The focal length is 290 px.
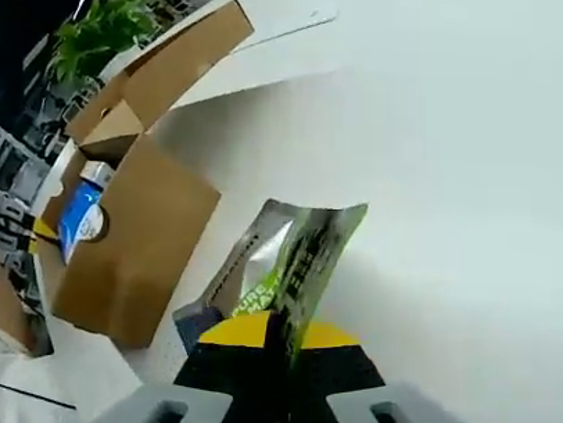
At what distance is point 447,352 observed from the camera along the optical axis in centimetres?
12.6

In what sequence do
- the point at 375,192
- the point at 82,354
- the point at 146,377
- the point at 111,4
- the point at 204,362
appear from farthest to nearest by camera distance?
the point at 111,4
the point at 82,354
the point at 146,377
the point at 375,192
the point at 204,362

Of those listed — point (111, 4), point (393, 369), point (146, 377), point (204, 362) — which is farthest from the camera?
point (111, 4)

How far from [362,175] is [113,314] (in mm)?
241

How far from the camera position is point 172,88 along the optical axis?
257 mm

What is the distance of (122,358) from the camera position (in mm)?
261

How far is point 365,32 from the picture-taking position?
0.306 metres

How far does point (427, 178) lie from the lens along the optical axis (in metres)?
0.183

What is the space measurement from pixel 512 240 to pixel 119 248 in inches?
11.29

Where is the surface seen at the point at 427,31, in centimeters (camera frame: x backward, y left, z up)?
(-24.7, -16.7, 19.4)

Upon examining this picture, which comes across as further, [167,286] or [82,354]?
[82,354]

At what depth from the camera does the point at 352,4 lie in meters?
0.361

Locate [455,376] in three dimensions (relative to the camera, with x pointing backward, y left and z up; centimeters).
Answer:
(-11.7, -9.4, -9.1)

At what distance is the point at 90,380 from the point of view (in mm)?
272

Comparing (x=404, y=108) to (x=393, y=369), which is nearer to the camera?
(x=393, y=369)

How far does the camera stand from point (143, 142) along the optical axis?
0.749 ft

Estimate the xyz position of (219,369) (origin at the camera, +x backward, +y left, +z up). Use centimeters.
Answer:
(-7.5, 1.7, -4.7)

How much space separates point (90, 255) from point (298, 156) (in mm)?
204

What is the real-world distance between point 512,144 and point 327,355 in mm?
186

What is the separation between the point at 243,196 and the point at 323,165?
0.276 feet

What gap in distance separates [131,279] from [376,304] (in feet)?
0.653

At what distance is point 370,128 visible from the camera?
0.232 meters

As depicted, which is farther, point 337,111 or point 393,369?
point 337,111
